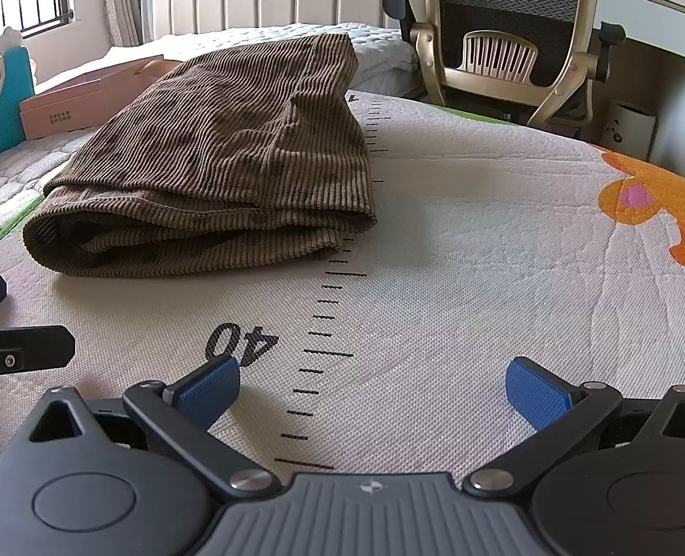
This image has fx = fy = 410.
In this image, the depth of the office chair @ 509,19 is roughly 801 mm.
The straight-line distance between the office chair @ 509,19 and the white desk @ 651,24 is 556 mm.
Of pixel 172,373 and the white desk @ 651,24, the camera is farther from the white desk @ 651,24.
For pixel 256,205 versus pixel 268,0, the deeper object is pixel 268,0.
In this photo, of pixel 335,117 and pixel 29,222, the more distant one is pixel 335,117.
